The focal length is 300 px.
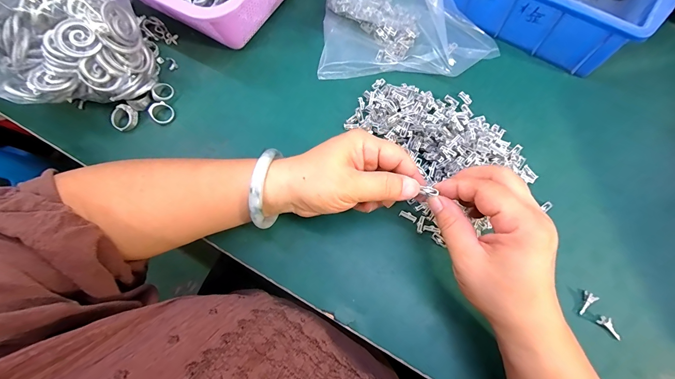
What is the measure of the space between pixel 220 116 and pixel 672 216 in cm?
46.2

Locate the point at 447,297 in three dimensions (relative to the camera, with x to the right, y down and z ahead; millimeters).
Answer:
(100, 98, 275)

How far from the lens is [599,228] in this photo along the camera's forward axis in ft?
0.946

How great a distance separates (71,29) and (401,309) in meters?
0.406

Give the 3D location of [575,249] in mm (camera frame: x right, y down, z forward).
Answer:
(222, 56, 282)

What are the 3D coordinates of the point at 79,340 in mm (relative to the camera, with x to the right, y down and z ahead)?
(-150, 88, 176)

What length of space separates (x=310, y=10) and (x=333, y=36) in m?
0.062

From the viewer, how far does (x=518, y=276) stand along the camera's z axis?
0.183m

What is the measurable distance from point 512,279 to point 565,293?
0.136 metres

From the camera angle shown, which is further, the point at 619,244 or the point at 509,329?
the point at 619,244

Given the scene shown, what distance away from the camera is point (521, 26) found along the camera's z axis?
33.6 cm

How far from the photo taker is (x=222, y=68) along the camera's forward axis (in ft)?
1.182

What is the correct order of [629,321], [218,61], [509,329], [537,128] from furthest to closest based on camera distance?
1. [218,61]
2. [537,128]
3. [629,321]
4. [509,329]

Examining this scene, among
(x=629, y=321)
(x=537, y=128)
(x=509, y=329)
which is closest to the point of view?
(x=509, y=329)

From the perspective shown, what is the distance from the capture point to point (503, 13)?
33.7 centimetres

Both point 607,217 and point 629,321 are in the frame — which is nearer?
point 629,321

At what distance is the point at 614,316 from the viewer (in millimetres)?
262

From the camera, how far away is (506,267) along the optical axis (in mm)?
186

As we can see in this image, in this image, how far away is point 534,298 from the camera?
0.605ft

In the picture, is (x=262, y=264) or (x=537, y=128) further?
(x=537, y=128)

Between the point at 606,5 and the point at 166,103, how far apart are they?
535mm

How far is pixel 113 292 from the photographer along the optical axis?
23.4 cm

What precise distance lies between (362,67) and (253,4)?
0.142m
